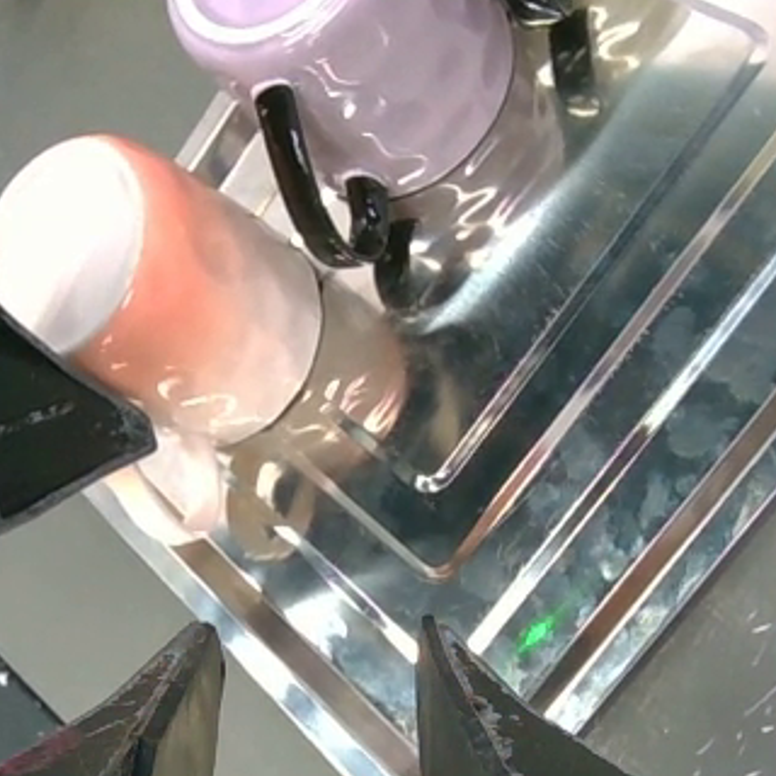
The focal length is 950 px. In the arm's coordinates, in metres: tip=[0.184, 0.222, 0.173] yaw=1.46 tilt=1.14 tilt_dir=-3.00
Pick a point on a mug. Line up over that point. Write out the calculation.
Mug: at (360, 35)
Going straight down, the gripper lands at: (571, 675)
Gap right in the picture: about -0.032 m
Gap up in the picture: about 0.176 m
Picture right, in the arm's axes = (cos(yaw), sin(yaw)) = (cos(1.46), sin(1.46)) = (0.111, 0.994)
Picture up, in the arm's axes = (-sin(yaw), cos(yaw)) = (-0.994, 0.111)
Move = gap right * picture right + gap up * picture up = -0.032 * (0.111, 0.994) + 0.176 * (-0.994, 0.111) = (-0.178, -0.012) m
Goal = tip + move = (0.184, 0.222) + (-0.178, -0.012) = (0.006, 0.210) m
Length of the move = sqrt((-0.178)^2 + (-0.012)^2) = 0.178 m
Lined up before the move (within 0.02 m)? 0.178 >= 0.02, so no
